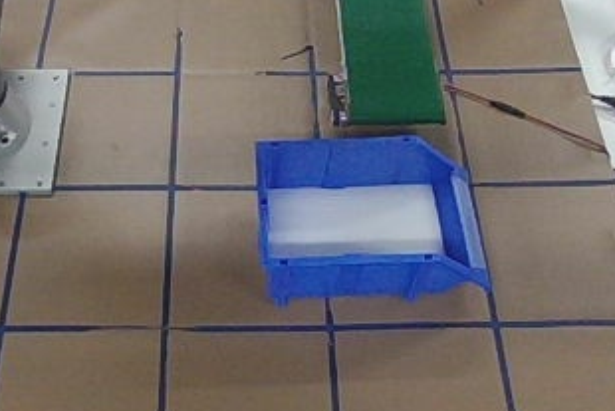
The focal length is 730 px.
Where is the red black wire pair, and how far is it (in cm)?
(502, 108), 125.3 cm
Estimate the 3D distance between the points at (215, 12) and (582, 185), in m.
0.71
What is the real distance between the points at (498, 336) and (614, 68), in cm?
66.0
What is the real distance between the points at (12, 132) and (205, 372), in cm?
50.4
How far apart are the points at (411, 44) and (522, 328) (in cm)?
50.0
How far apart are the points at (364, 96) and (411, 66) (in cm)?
10.6
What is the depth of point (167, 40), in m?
1.34
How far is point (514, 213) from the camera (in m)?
1.15
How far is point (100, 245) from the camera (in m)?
1.13
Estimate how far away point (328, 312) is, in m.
1.07
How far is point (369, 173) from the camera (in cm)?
111.7
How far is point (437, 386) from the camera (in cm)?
101.6
